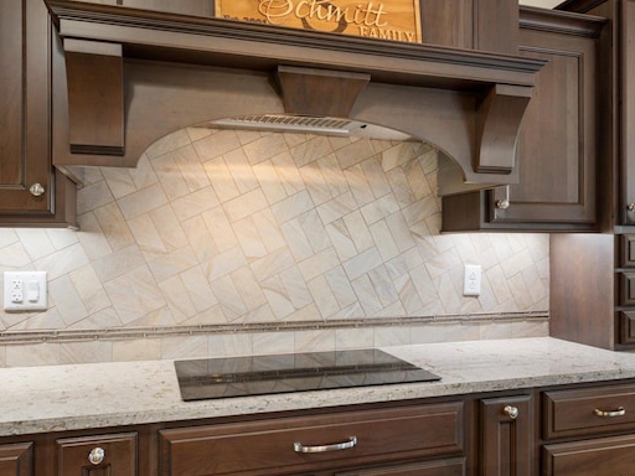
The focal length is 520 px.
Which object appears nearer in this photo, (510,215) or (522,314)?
(510,215)

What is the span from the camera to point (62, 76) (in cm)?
144

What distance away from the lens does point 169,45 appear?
4.46ft

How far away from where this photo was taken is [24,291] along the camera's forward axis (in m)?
1.70

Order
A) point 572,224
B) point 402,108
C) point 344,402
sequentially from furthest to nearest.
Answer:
point 572,224 > point 402,108 > point 344,402

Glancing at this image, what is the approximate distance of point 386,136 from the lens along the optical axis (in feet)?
6.64

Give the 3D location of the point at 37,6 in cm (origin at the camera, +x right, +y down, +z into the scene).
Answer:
(-77, -64, 142)

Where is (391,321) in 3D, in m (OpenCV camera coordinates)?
(0.30, 0.34, 2.09)

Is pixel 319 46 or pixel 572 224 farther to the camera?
pixel 572 224

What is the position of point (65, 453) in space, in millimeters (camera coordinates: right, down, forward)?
(-599, 511, 1217)

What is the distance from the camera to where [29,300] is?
1708 mm

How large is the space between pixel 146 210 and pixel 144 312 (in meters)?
0.36

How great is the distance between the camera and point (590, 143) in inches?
79.3

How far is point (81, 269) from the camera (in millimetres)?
1763

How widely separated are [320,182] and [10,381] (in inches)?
48.4

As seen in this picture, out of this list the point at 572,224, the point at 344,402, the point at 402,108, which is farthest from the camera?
the point at 572,224

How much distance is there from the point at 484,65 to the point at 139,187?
48.3 inches

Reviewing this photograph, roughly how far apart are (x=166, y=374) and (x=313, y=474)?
1.81 ft

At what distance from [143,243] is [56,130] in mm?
523

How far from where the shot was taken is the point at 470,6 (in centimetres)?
171

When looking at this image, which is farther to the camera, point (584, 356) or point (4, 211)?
point (584, 356)

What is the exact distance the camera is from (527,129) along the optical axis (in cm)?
194

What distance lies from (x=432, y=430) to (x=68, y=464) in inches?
38.1
